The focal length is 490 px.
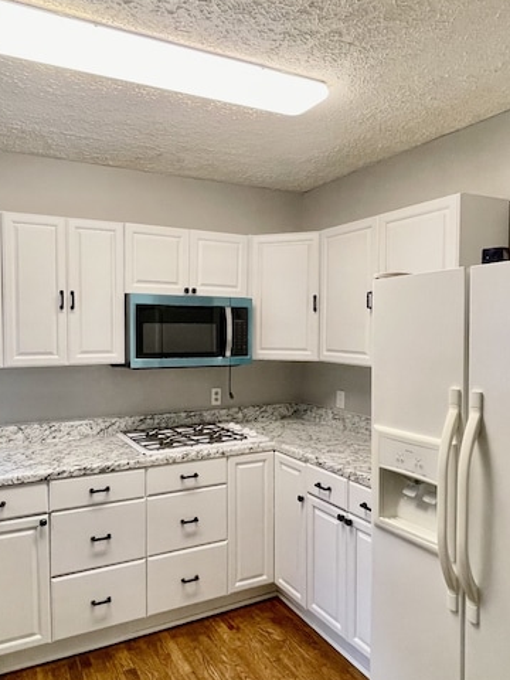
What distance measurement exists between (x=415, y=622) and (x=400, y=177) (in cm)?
225

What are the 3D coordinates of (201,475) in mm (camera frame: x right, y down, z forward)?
(-293, 716, 2573)

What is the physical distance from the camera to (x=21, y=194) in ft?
8.86

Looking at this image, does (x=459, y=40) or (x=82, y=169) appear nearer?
(x=459, y=40)

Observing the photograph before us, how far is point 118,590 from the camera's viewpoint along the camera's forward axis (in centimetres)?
234

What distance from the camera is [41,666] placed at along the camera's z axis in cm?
220

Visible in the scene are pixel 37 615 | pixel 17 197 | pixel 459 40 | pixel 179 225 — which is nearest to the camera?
pixel 459 40

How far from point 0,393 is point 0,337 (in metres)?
0.42

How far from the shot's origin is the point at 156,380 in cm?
313

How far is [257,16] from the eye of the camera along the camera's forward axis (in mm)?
1566

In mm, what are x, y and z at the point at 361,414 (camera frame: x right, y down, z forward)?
(639, 465, 3132)

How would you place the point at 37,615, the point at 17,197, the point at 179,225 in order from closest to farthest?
the point at 37,615 → the point at 17,197 → the point at 179,225

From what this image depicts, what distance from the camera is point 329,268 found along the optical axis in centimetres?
300

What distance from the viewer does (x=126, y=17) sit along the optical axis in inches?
60.0

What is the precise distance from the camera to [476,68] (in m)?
1.97

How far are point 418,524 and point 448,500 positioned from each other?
0.92 ft

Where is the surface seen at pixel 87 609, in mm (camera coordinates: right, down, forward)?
(-808, 1287, 2254)

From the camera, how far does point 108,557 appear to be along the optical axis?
7.60ft

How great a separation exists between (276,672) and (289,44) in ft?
8.49

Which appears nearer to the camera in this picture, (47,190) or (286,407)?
(47,190)

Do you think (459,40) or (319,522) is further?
(319,522)

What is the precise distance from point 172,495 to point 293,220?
217cm

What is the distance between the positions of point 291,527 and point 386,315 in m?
1.39
